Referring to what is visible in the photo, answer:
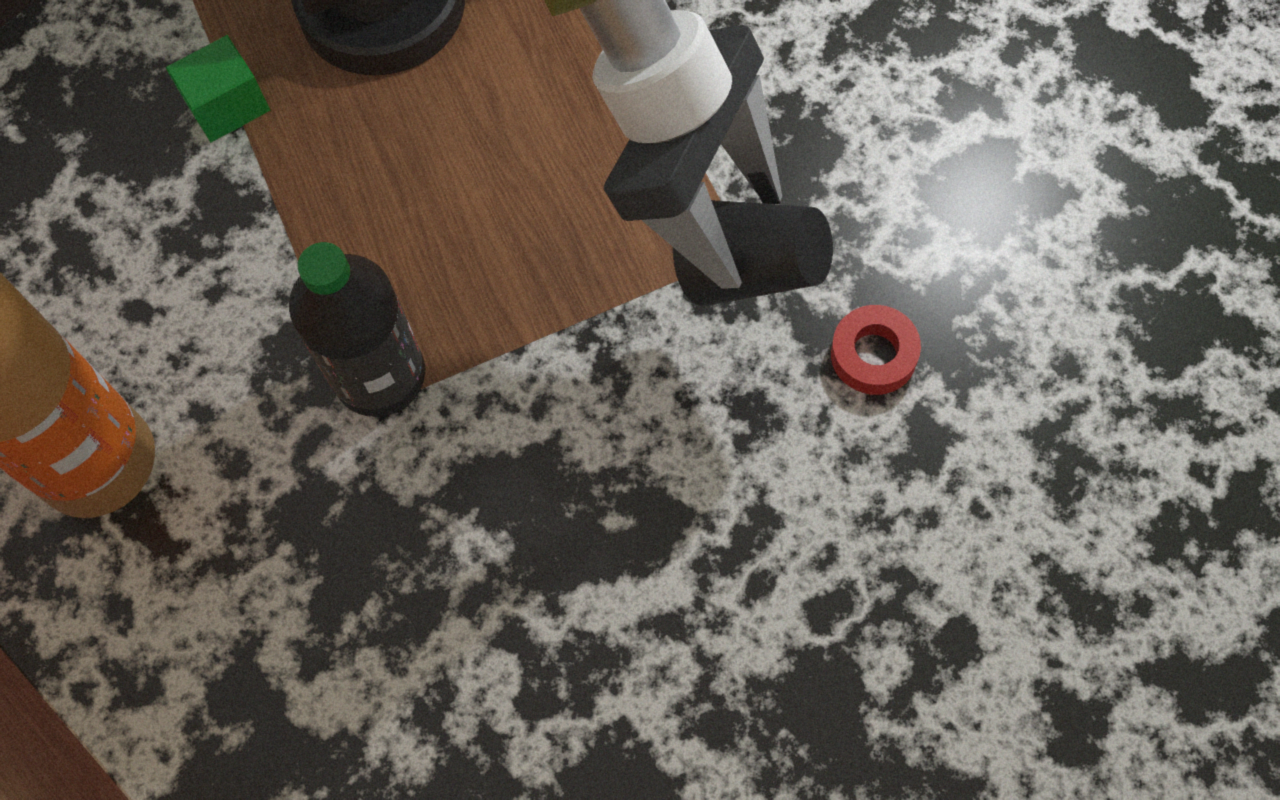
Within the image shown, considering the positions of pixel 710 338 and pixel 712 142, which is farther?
pixel 710 338

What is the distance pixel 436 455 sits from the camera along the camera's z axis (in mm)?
1066

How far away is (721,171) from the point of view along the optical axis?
44.94 inches

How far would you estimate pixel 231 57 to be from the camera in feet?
3.73

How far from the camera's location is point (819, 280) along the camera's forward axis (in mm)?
970

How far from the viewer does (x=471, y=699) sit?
1001mm

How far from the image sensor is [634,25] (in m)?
0.85

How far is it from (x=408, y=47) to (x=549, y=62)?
11.0cm

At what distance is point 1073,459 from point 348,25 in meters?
0.63

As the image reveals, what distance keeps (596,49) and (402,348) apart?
0.32 m

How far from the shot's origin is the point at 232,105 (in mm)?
1145

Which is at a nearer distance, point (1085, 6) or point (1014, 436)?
point (1014, 436)

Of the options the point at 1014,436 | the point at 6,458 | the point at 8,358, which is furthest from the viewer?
the point at 1014,436

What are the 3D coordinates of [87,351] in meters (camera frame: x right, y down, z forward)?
(-0.408, -0.036, 1.107)

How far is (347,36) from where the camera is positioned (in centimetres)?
115.8

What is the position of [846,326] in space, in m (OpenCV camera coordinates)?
(0.147, -0.052, 1.069)

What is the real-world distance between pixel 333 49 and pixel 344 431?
306mm
